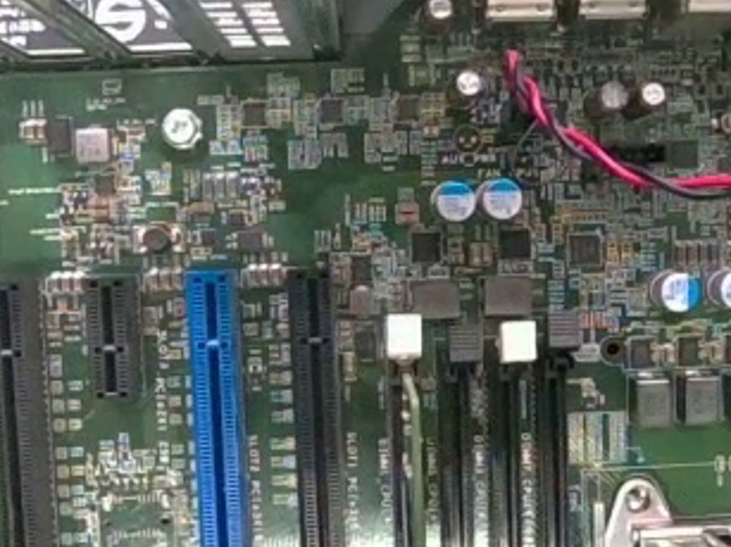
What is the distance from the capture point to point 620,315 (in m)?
0.20

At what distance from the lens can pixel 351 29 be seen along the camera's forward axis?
0.643ft

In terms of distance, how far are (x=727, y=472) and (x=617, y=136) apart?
77 mm

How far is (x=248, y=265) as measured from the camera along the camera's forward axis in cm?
19.9

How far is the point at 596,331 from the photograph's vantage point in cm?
19.9

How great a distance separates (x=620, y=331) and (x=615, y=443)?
0.080 ft

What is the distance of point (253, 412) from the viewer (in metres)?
0.20

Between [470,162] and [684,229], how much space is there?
0.158 ft

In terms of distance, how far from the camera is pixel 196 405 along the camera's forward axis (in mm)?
193

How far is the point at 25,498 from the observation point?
0.20 meters

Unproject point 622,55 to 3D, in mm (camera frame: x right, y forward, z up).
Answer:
(54, 197, 46)

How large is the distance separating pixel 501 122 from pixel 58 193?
0.09 m

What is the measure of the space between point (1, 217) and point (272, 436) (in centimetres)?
7.3

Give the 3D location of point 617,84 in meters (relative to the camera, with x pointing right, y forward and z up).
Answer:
(0.051, 0.188, 0.038)

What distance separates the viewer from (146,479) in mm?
201

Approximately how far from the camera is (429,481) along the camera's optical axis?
20.0 centimetres

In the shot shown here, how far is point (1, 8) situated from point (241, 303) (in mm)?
75

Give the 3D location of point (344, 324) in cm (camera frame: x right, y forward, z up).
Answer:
(-0.4, 19.9, -1.1)
